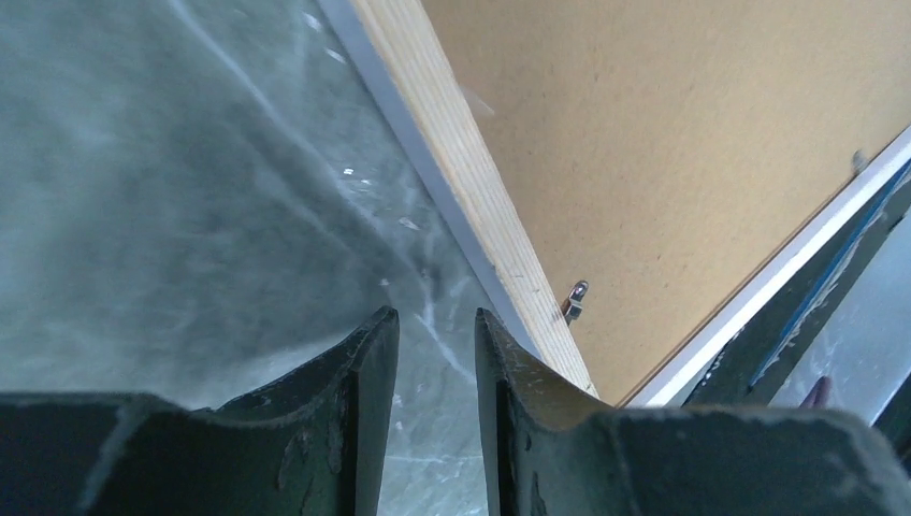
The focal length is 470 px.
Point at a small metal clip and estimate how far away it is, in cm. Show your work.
Location: (570, 306)
Endpoints: (564, 319), (587, 284)
Size in the image = √((587 - 564)² + (319 - 284)²) = 42 px
Actual size ≈ 1.8 cm
Depth = focal length × actual size / size in the image = 470 × 1.8 / 42 = 20.1 cm
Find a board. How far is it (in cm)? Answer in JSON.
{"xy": [678, 117], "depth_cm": 18.8}
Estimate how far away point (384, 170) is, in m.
0.135
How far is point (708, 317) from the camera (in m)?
0.262
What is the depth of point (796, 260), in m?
0.281
